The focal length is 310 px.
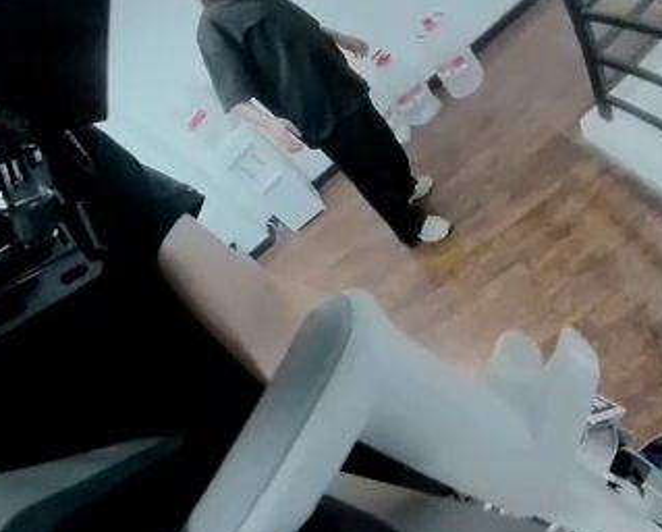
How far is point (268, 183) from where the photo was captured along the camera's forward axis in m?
2.171

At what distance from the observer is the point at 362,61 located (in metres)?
2.067

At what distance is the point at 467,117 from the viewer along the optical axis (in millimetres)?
1906

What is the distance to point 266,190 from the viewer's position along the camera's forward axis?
7.193ft

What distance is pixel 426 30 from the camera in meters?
1.788

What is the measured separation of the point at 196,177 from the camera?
2.164 meters

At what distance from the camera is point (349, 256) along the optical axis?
194.7cm

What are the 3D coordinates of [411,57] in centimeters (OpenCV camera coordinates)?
(64.9, -143.2, 211.8)

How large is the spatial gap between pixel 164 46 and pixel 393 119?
1566mm

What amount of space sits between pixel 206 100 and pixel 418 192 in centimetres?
138.7

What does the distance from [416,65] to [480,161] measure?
3.034ft

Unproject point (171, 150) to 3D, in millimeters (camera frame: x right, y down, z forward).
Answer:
(-1091, -868, 2001)

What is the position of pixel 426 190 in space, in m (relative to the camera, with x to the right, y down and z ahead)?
(0.540, -0.416, 1.829)

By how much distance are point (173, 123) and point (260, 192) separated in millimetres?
792

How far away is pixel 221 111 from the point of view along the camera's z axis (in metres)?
1.840

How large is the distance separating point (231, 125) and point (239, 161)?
0.791 feet

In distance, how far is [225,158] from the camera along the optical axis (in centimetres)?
199.0

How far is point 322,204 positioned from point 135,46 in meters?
1.717
